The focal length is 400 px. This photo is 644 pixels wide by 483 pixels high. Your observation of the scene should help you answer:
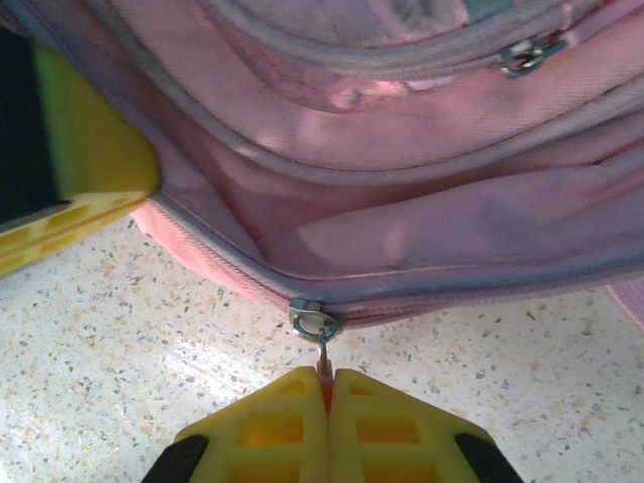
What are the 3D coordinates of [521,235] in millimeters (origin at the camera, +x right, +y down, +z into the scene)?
(59, -2, 117)

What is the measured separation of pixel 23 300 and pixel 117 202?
0.14 metres

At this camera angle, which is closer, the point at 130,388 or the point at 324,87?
the point at 324,87

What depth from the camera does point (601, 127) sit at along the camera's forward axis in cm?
11.8

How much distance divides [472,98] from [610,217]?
0.05 meters

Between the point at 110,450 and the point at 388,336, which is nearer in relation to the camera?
the point at 388,336

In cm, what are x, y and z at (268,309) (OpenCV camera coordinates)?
(-2.3, 2.9, 17.1)

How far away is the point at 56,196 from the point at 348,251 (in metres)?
0.07

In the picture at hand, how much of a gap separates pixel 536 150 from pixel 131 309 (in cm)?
17.8

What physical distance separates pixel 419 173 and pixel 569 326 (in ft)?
0.28

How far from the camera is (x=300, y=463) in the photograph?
0.06m

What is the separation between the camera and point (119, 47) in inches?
4.81

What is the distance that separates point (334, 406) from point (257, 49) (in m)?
0.10

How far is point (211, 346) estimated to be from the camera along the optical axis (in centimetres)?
17.6

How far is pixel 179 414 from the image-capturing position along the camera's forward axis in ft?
0.58

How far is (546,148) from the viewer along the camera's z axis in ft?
0.40

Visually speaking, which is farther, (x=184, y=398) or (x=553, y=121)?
(x=184, y=398)

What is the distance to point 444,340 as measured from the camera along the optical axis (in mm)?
158

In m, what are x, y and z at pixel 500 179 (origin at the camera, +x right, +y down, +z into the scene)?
(0.055, -0.019, 0.120)

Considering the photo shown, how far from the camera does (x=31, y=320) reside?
0.636 ft

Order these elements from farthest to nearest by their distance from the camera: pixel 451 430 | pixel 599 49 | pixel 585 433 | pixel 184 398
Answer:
pixel 184 398, pixel 585 433, pixel 599 49, pixel 451 430

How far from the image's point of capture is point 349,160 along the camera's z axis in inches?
4.95

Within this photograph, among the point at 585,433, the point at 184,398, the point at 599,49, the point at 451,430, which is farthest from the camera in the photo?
the point at 184,398
